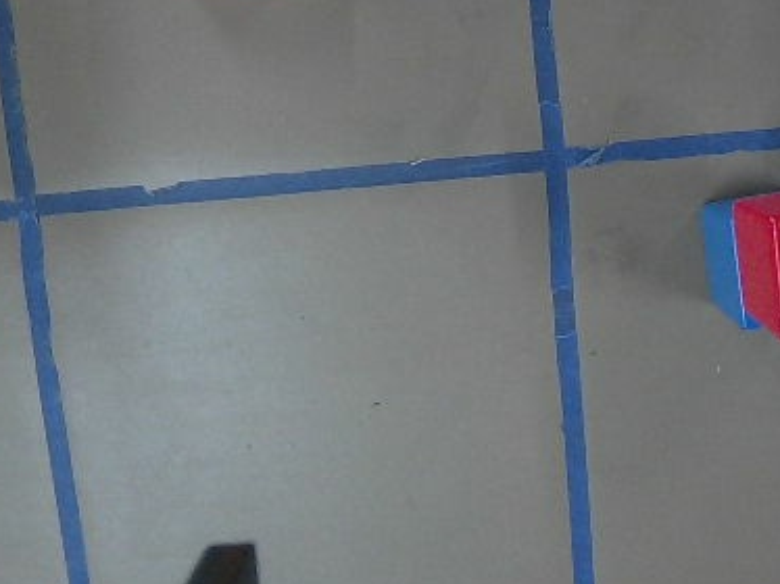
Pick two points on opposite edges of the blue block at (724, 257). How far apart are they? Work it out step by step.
Actual size ~ 5.5 cm
Edges: (714, 202), (737, 323)
Size in the image = sqrt((737 - 714)**2 + (323 - 202)**2) = 123 px
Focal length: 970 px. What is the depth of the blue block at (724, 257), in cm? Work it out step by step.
Distance from the camera = focal length * actual size / size in the image = 970 * 5.5 / 123 = 43.4 cm
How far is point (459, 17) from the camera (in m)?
0.44
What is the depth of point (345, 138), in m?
0.45
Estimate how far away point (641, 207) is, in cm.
45.4
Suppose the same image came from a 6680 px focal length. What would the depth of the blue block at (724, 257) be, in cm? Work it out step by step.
Distance from the camera = focal length * actual size / size in the image = 6680 * 5.5 / 123 = 298.7 cm
